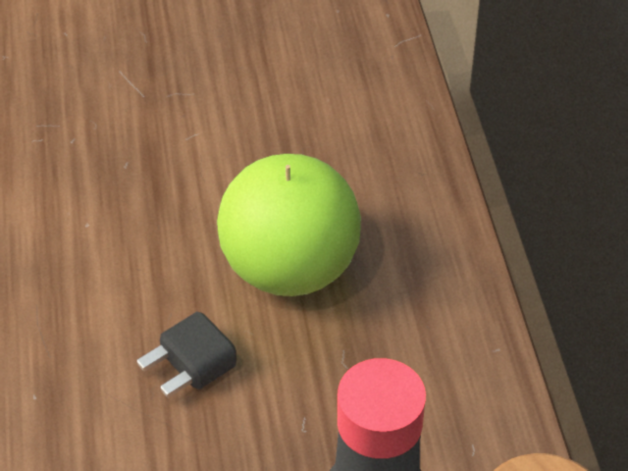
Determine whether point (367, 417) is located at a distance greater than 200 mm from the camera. Yes
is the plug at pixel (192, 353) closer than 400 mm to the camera No
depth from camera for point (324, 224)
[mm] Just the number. 760
